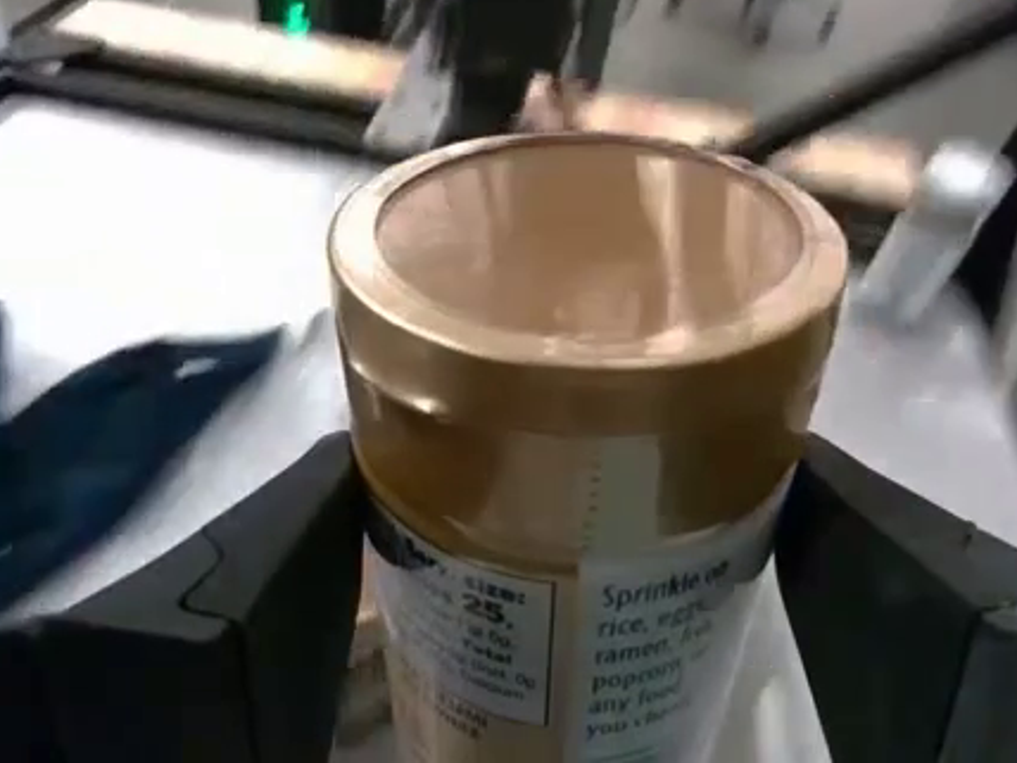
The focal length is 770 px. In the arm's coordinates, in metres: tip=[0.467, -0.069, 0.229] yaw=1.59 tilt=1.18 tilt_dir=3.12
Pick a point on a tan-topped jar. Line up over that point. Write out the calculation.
Tan-topped jar: pixel (585, 421)
Where the gripper would land: (563, 476)
Offset right in the image ~ -0.005 m (as if seen from straight overhead; perspective puts the point's pixel right of the landing spot)
Offset up in the image ~ -0.023 m (as if seen from straight overhead; perspective puts the point's pixel above the landing spot)
Image right, in the arm's axes = (cos(yaw), sin(yaw)) = (cos(1.59), sin(1.59)) = (-0.019, 1.000)
Image up, in the arm's axes = (-sin(yaw), cos(yaw)) = (-1.000, -0.019)
Move = offset right * image right + offset up * image up = -0.005 * (-0.019, 1.000) + (-0.023) * (-1.000, -0.019) = (0.023, -0.005) m
New position = tip + move = (0.467, -0.069) + (0.023, -0.005) = (0.490, -0.074) m
Length of the move = sqrt(0.023**2 + (-0.005)**2) = 0.024 m
Lined up already (within 0.02 m)? 0.024 >= 0.02, so no
